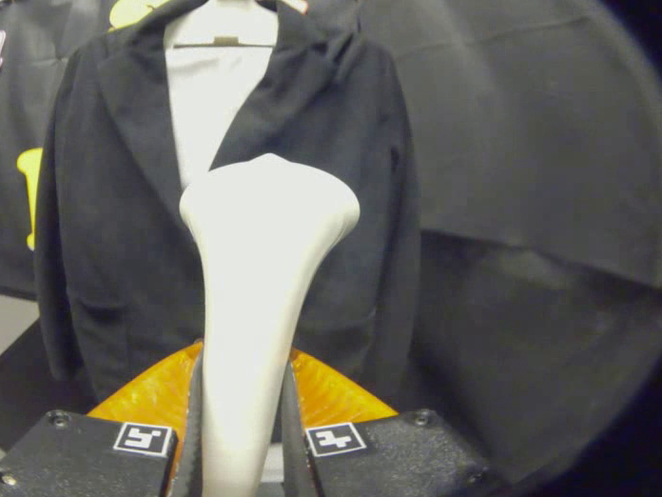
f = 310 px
does pixel (357, 260) sit closer to the lens than the black jacket near (125, 240) does
Answer yes or no.
Answer:
no
Any idea how far pixel (336, 36) is from the black jacket near (125, 240)? Use mm. Roughly is fine. Digits only.
Answer:
325
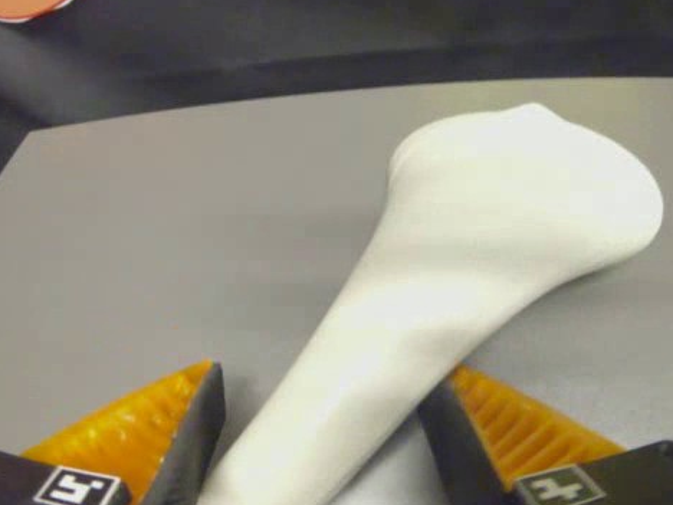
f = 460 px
does the flat grey tabletop near (87, 266) sit closer to the lens than pixel (667, 292) does
Answer yes or no.
Answer:
no
Any idea how far the flat grey tabletop near (87, 266) is from pixel (528, 358)? Use mm. Roughly is fine. Digits only.
Answer:
182
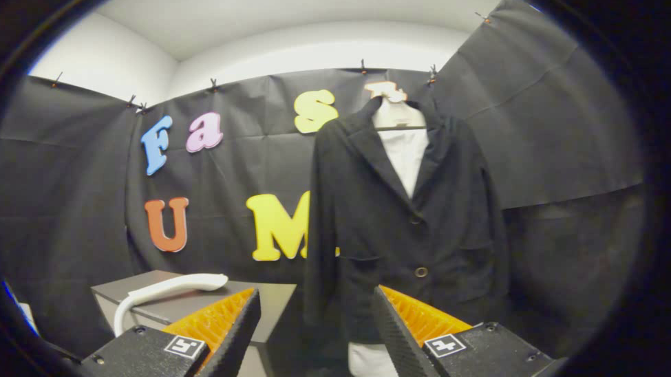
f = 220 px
does the dark jacket near (416, 221) sit closer to the lens than pixel (352, 132) does
Answer yes or no.
Answer:
yes
Any idea how far the grey cabinet near (279, 301) is from the dark jacket near (416, 221)? Use mm. Roughly is fine. Digits only.
Answer:
364
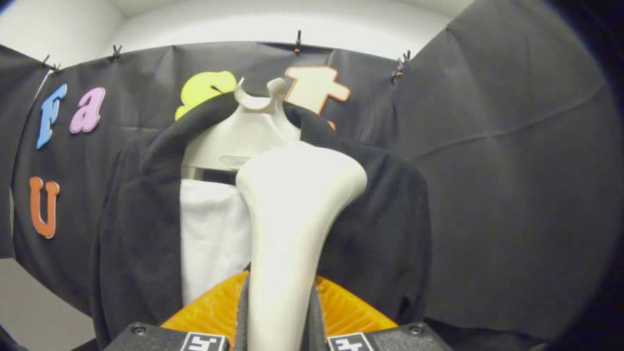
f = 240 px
does the white shirt near (210, 243) sit closer to the lens than pixel (92, 150) does
Answer yes or no.
Answer:
yes
Any idea how far the white shirt near (210, 243) is from pixel (277, 268)? Use mm. Roughly is fine. Digits only.
Answer:
97
